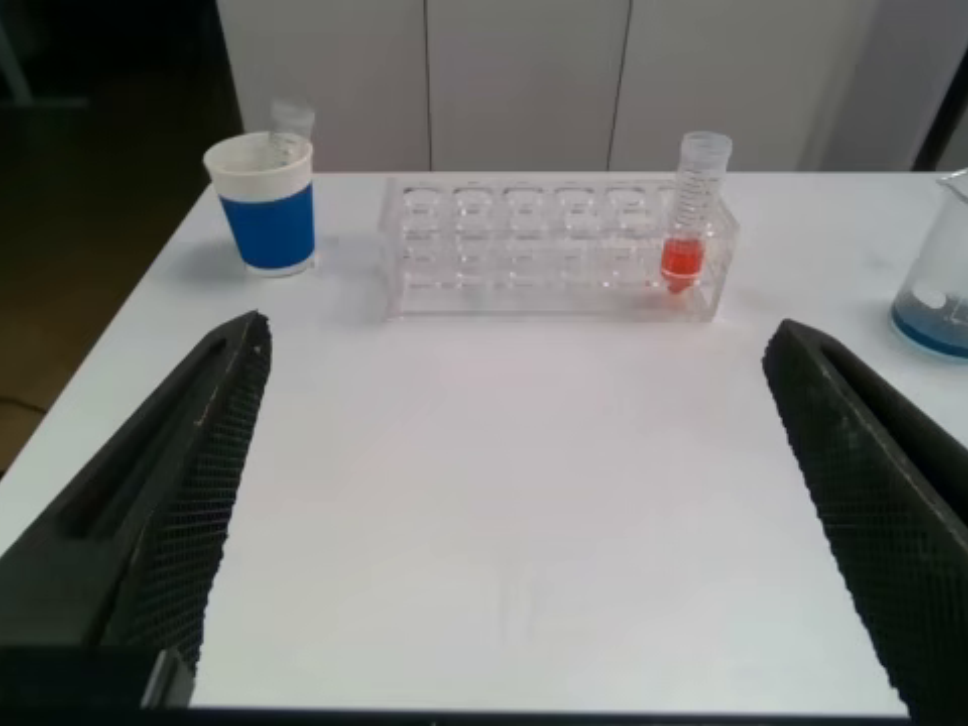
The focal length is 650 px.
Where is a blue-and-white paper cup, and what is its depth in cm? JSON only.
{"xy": [259, 162], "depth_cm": 49.8}
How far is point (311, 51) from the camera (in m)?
1.200
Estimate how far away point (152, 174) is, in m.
2.427
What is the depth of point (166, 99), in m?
2.969
